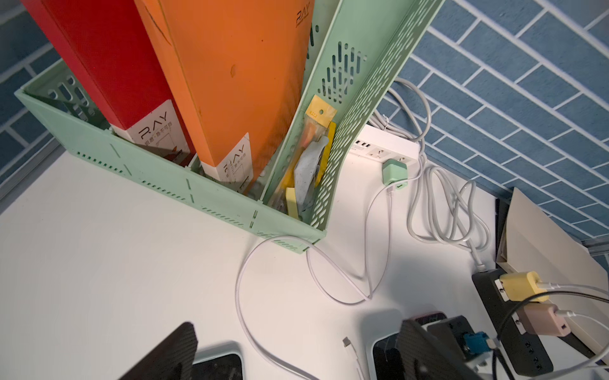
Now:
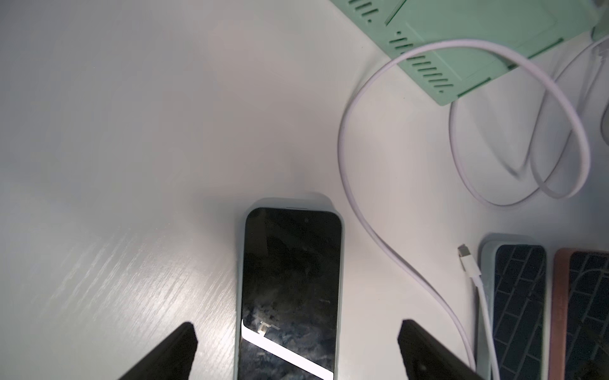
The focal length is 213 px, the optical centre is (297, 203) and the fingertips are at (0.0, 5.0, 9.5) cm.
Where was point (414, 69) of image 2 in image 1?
[275, 242]
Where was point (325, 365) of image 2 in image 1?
out of view
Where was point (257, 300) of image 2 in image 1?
out of view
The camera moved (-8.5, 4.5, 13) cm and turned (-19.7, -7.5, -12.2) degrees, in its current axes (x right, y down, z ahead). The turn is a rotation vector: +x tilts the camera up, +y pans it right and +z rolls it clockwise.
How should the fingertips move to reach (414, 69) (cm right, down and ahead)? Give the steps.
In image 1: (275, 242)
Lens distortion: small
With the camera's turn undone = (275, 242) rotated by (19.7, 7.5, 12.2) degrees = (303, 166)
Disparity in x = 303 − 414 = -111 px
Pixels from centre = 303 − 297 = 6 px
Depth = (focal length × move right − pixels from centre × move ahead) / disparity = (213 × (-8.5) − 6 × 13) / (-111) = (-1810.5 − 78) / (-111) = -1888.5 / (-111) = 17.0 cm
Right of the camera ≈ 9.3 cm
Down from the camera ≈ -10.0 cm
Offset = (right, down, depth) − fingertips = (9.3, -10.0, 17.0) − (0.0, 5.0, 9.5) = (9.3, -15.0, 7.5) cm
Between the fingers? no
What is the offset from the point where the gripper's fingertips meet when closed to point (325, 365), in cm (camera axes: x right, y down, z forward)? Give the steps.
In image 1: out of view, so can't triangulate
Depth by eye ≈ 15.7 cm
Right of the camera ≈ 2.1 cm
Down from the camera ≈ 11.2 cm
Offset = (right, down, depth) − fingertips = (2.1, 11.2, 15.7) − (0.0, 5.0, 9.5) = (2.1, 6.2, 6.2) cm
Between the fingers? no
